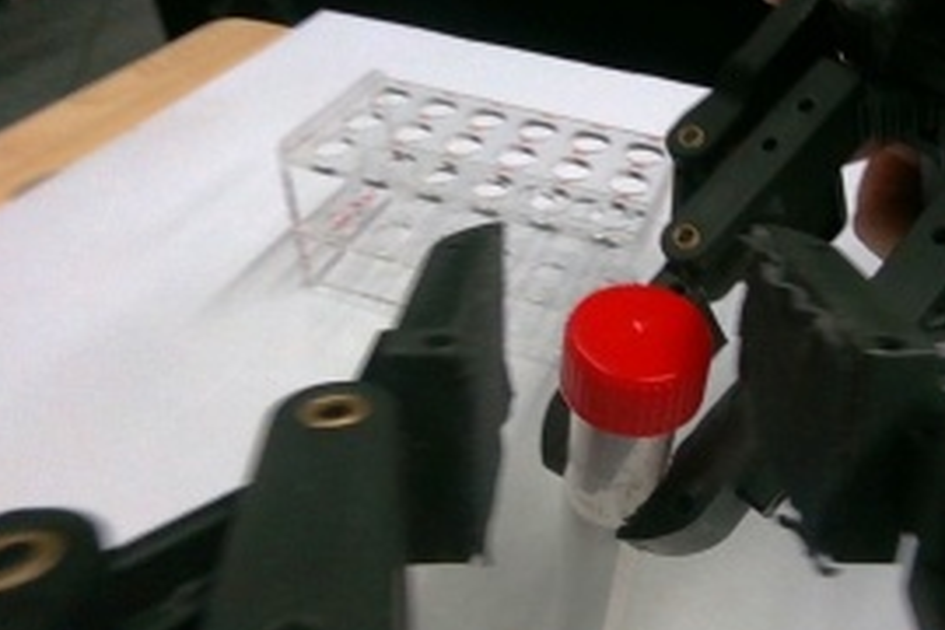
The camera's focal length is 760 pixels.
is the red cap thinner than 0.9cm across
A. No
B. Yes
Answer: A. No
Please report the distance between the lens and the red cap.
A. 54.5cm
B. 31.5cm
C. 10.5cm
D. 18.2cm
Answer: C. 10.5cm
